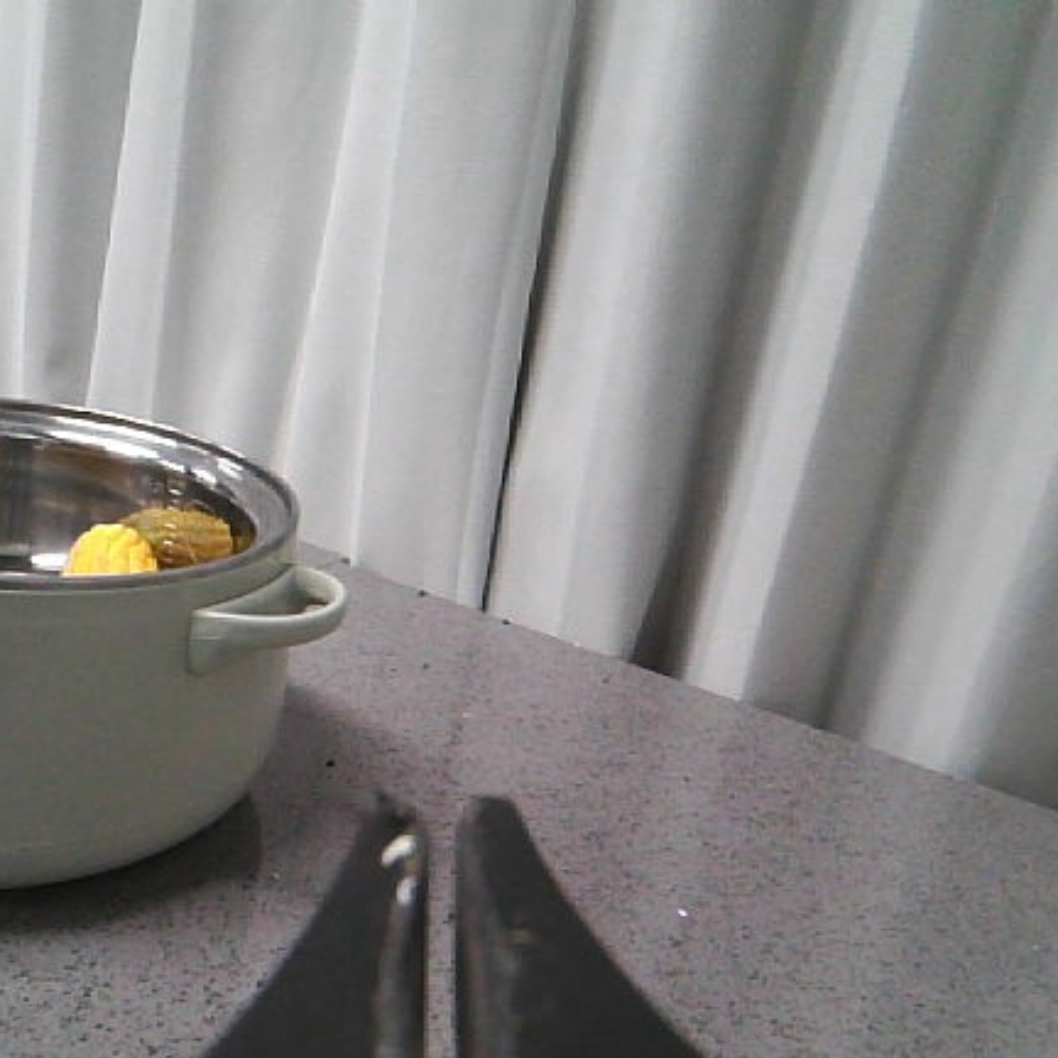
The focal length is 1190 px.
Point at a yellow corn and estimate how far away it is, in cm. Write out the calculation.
Position in the image: (111, 554)
Edge pixels: (70, 552), (151, 547)
Apparent size = √((151 - 70)² + (552 - 547)²) = 81 px
Actual size ≈ 3.8 cm
Depth = focal length · actual size / apparent size = 1190 · 3.8 / 81 = 55.8 cm
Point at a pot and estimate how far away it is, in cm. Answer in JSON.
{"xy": [35, 738], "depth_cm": 41.6}
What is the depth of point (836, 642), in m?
0.77
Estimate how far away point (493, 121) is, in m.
0.75
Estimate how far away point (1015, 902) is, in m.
0.58
